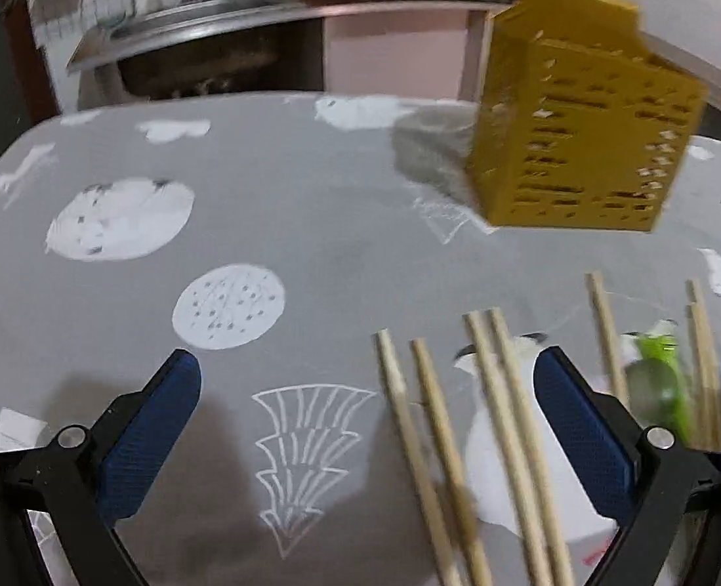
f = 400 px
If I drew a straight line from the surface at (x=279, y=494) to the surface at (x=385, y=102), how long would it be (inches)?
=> about 13.6 inches
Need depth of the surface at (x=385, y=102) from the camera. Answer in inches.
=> about 14.3 inches
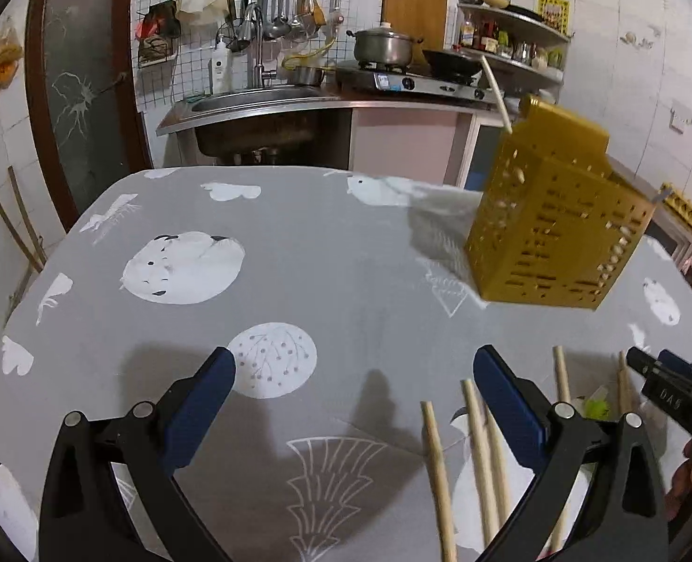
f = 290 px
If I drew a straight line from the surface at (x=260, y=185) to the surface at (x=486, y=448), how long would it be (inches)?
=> about 13.6 inches
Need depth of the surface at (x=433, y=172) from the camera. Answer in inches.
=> about 49.1 inches
